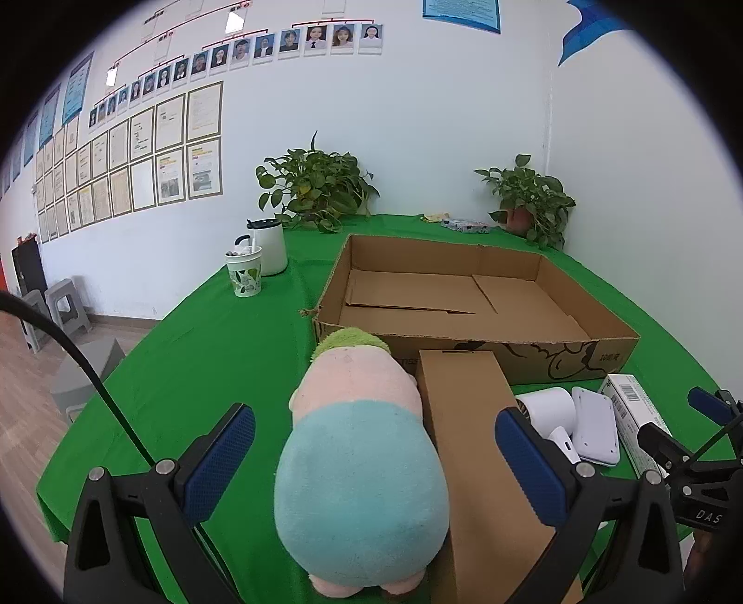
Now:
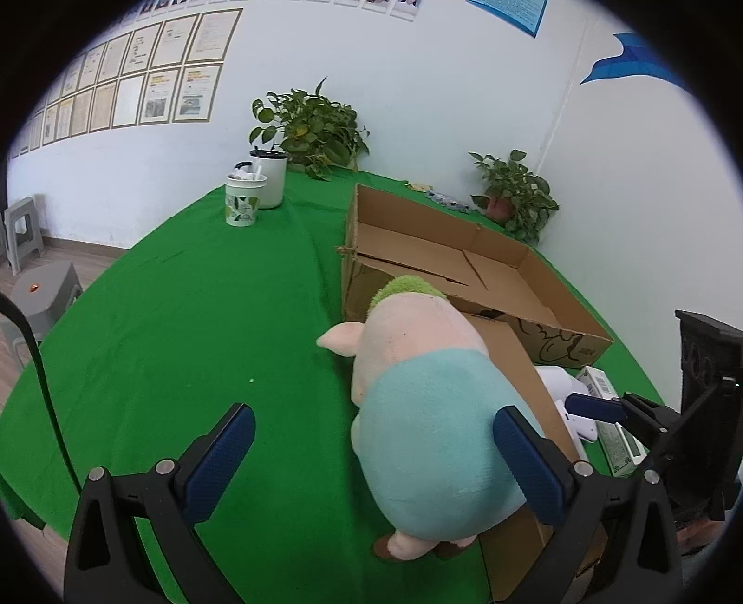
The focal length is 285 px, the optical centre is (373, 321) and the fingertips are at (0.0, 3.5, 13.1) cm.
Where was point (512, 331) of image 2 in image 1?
[496, 359]
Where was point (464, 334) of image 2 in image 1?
[363, 384]
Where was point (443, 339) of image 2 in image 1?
[338, 395]
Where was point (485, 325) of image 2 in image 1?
[459, 359]
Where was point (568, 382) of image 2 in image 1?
[568, 404]
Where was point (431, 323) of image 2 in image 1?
[330, 378]
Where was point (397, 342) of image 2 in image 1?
[298, 404]
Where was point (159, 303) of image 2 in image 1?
[171, 376]
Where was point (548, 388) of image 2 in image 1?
[538, 417]
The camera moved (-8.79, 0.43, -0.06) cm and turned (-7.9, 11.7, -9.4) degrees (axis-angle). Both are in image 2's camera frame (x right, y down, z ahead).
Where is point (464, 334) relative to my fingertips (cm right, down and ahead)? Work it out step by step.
Same point in image 1: (363, 384)
Lens distortion: small
With the camera's turn undone = (363, 384) rotated by (7.9, -11.7, 9.4) degrees = (297, 338)
Disparity in x = 297 - 464 = -167 px
Pixels from centre = 297 - 373 = -76 px
Depth = (focal length · move right - pixels from centre · move ahead) / disparity = (285 · (-8.79) - (-76) · (-0.06)) / (-167) = (-2505.15 - 4.56) / (-167) = -2509.71 / (-167) = 15.0 cm
Right of the camera ≈ 5.0 cm
Down from the camera ≈ 0.7 cm
Offset = (right, down, depth) - fingertips = (5.0, 0.7, 15.0) - (0.0, 3.5, 13.1) = (5.0, -2.8, 1.9) cm
If I closed now, would that point be between the fingertips? no
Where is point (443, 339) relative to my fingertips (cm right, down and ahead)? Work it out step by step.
Same point in image 1: (338, 395)
Lens distortion: small
With the camera's turn undone = (338, 395) rotated by (7.9, -11.7, 9.4) degrees = (269, 345)
Disparity in x = 269 - 443 = -174 px
Pixels from centre = 269 - 373 = -104 px
Depth = (focal length · move right - pixels from centre · move ahead) / disparity = (285 · (-8.79) - (-104) · (-0.06)) / (-174) = (-2505.15 - 6.24) / (-174) = -2511.39 / (-174) = 14.4 cm
Right of the camera ≈ 3.7 cm
Down from the camera ≈ 1.0 cm
Offset = (right, down, depth) - fingertips = (3.7, 1.0, 14.4) - (0.0, 3.5, 13.1) = (3.7, -2.5, 1.3) cm
If I closed now, would that point be between the fingertips? no
